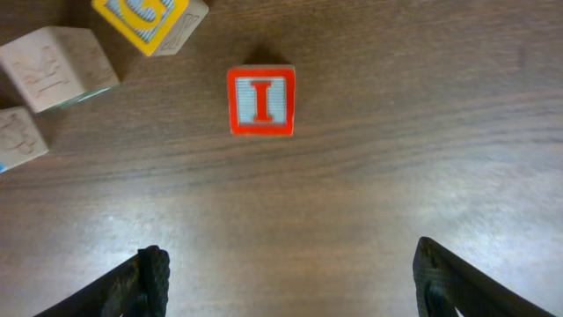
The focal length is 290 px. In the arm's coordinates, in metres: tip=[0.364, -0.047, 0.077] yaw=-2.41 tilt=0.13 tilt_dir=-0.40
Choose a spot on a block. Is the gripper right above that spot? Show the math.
Block: at (54, 61)
Spot straight below the gripper: (288, 167)
Gap right in the picture ~ -0.105 m
Gap up in the picture ~ 0.062 m
Picture right, in the arm's axes = (cos(yaw), sin(yaw)) = (cos(-2.41), sin(-2.41)) = (-0.744, -0.668)
Picture up, in the arm's axes = (-sin(yaw), cos(yaw)) = (0.668, -0.744)
Move = gap right * picture right + gap up * picture up = -0.105 * (-0.744, -0.668) + 0.062 * (0.668, -0.744) = (0.120, 0.024) m
Target = tip + move = (0.364, -0.047) + (0.120, 0.024) = (0.484, -0.023) m
Distance to move = sqrt(0.120**2 + 0.024**2) = 0.122 m
Lined up (within 0.02 m)? 0.122 >= 0.02, so no
